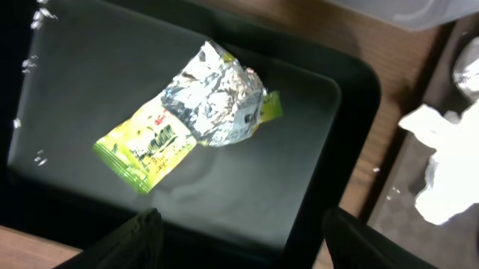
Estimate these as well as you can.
Q1. Report the distance the silver wrapper at pixel (212, 96) lies ahead of the fingertips along the gripper's heading.
A1. 103 mm

Q2. From the wrist cam's point of view, where is the silver wrapper at pixel (212, 96) relative to the gripper's aim, horizontally and vertically?
A2. 21 mm left; 18 mm up

Q3. Which direction and how far sideways to align the fingertips with the white tissue at pixel (450, 194)?
A3. 161 mm right

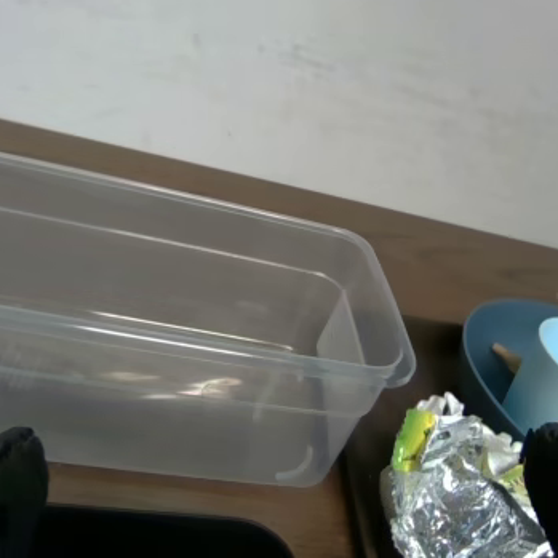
Q4. Report the distance the silver wrapper at pixel (458, 517) lies ahead of the fingertips along the gripper's heading.
A4. 94 mm

Q5. From the wrist cam's point of view, where is the silver wrapper at pixel (458, 517) relative to the gripper's aim, horizontally and vertically?
A5. 82 mm right; 135 mm down

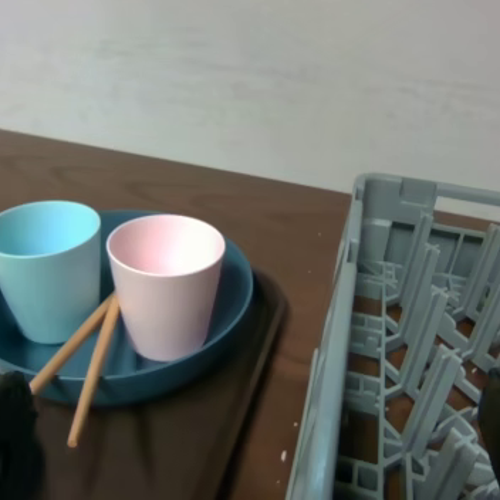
Q6. Report the distance the pink cup at pixel (166, 246) lies ahead of the fingertips along the gripper's heading.
A6. 225 mm

